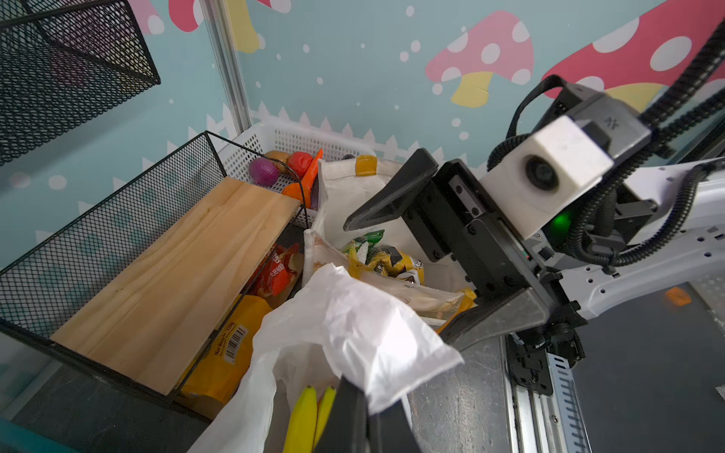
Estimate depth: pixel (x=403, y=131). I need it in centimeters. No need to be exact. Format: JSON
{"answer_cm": 63}
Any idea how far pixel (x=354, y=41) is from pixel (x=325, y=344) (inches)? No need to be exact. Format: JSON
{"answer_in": 23}
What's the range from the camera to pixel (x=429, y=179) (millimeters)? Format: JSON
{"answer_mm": 197}
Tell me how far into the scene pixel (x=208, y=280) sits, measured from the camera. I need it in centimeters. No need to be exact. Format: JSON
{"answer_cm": 33}
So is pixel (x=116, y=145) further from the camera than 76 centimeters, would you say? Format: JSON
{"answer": false}
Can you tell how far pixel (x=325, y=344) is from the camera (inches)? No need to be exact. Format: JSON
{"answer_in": 3}
